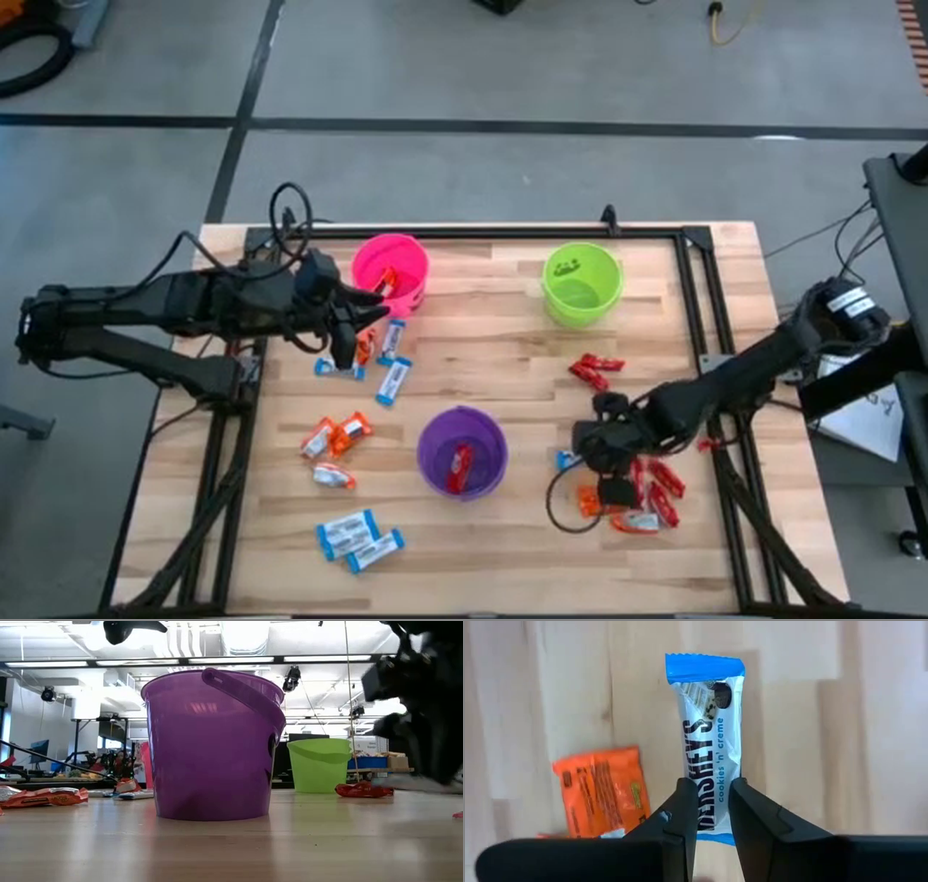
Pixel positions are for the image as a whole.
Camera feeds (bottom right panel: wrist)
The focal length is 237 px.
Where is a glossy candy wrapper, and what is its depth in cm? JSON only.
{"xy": [711, 745], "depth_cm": 9.6}
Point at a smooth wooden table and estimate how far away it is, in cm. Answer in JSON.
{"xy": [805, 759], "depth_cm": 13.3}
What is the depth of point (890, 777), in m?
0.129
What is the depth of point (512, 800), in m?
0.152
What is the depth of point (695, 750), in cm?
9.6
